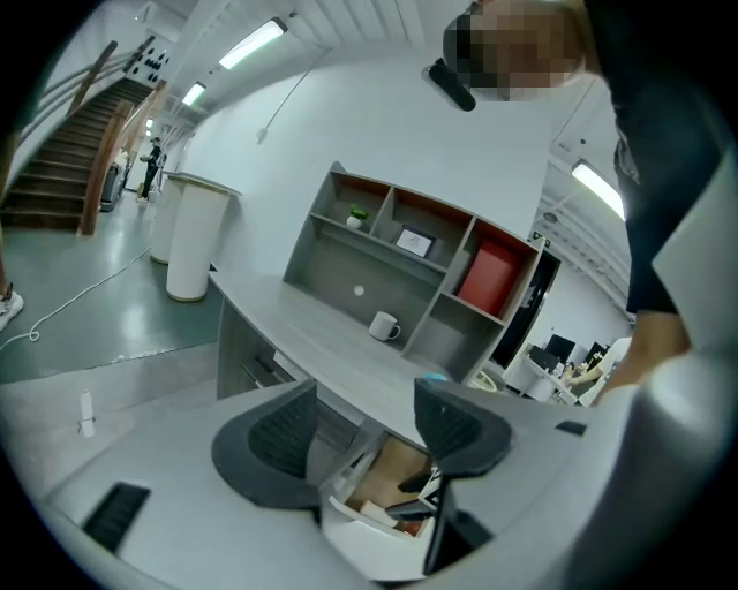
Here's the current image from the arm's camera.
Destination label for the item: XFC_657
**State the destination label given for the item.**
The destination label for the item is XFC_657.

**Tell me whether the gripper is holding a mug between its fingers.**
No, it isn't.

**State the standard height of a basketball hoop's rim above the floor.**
A standard basketball rim is 10 feet, or about 3.05 metres, above the floor.

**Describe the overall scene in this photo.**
A fisheye view from a gripper shows a grey desk with a shelf unit against a white wall in a large indoor workspace. Two dark gripper fingers are in the foreground, and a person with a blurred face leans in from the upper right. A wooden staircase and another person are in the background on the left.

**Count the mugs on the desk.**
One mug.

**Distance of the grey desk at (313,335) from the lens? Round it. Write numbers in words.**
Nineteen inches

